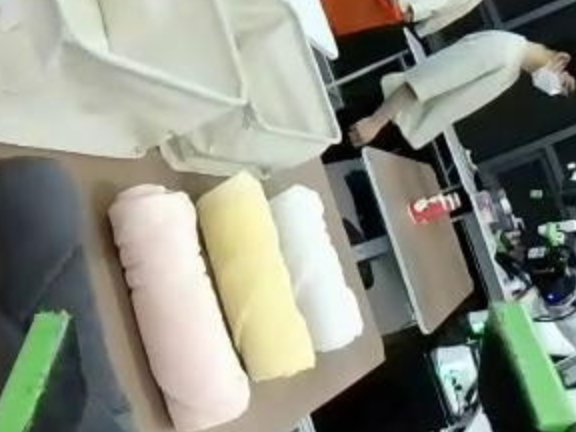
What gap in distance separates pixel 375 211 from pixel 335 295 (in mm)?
1264

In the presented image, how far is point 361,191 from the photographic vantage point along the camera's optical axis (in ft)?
7.223

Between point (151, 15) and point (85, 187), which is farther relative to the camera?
point (151, 15)

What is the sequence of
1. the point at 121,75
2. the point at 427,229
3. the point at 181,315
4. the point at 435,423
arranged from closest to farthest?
the point at 121,75, the point at 181,315, the point at 435,423, the point at 427,229

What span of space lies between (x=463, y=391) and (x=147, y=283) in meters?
1.700

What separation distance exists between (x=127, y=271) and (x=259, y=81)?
1.510ft

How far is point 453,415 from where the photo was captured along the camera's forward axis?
2034 mm

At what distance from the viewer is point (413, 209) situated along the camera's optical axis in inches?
91.32

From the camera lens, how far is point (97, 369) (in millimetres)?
447

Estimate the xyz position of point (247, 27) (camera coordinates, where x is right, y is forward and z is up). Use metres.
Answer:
(-0.058, 0.994, 0.265)

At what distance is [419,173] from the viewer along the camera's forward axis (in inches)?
103.13

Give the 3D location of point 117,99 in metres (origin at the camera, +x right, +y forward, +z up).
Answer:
(-0.132, 0.543, 0.089)

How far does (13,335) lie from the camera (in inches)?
16.77

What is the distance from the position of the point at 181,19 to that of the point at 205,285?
0.269m

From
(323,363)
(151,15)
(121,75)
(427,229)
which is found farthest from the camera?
(427,229)

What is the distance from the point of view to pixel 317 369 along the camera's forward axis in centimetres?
96.0

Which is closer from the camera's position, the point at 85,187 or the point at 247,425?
the point at 85,187

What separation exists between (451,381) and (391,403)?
18.6 centimetres

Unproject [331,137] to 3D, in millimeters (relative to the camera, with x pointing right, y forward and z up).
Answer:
(59, 982, 107)

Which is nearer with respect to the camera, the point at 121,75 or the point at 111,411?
the point at 111,411

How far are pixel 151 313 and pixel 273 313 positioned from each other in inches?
7.03

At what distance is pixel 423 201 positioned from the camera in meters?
2.375

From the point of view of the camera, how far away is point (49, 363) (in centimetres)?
12.4
